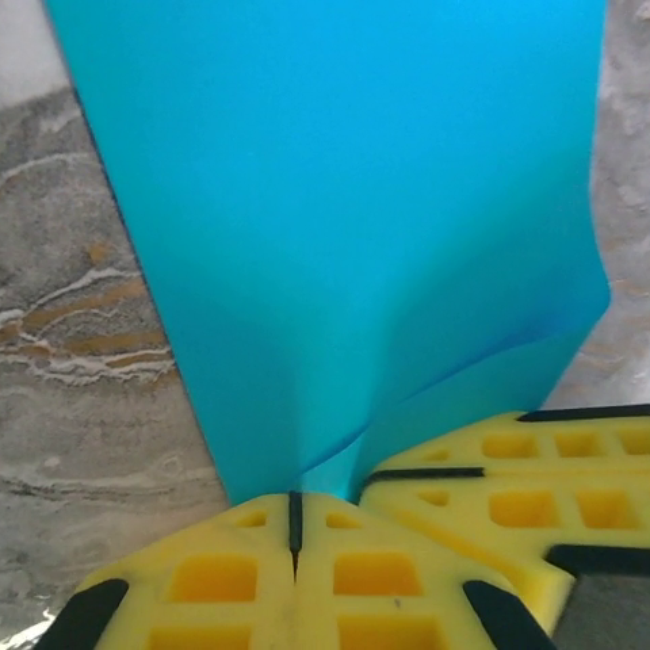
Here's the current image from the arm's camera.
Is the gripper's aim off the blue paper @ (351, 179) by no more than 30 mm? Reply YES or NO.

NO.

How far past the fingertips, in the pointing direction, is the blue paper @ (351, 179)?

To be level with the blue paper @ (351, 179), the gripper must still advance 13 mm.

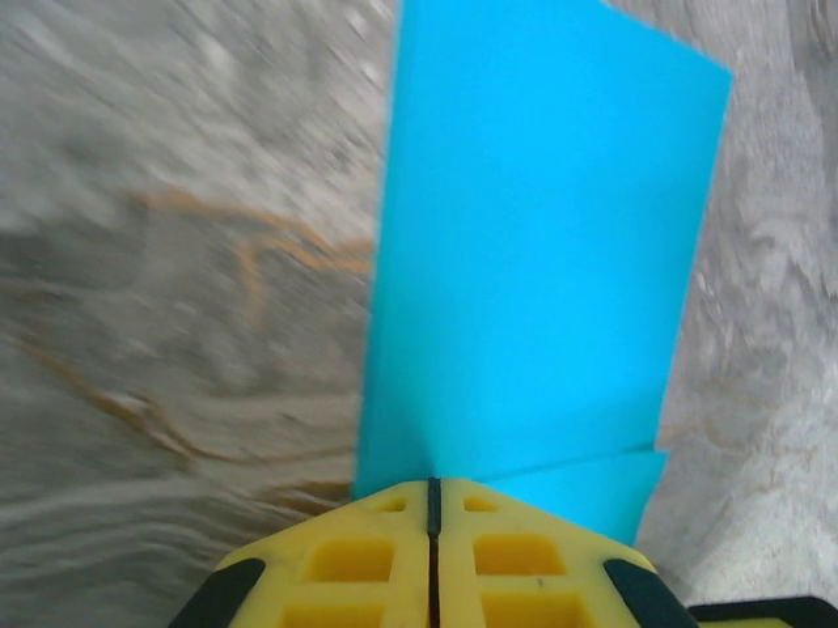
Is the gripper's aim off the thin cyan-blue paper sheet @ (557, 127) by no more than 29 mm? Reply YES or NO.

NO.

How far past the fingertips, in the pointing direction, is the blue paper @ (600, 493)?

To be level with the blue paper @ (600, 493), the gripper must still advance 30 mm.

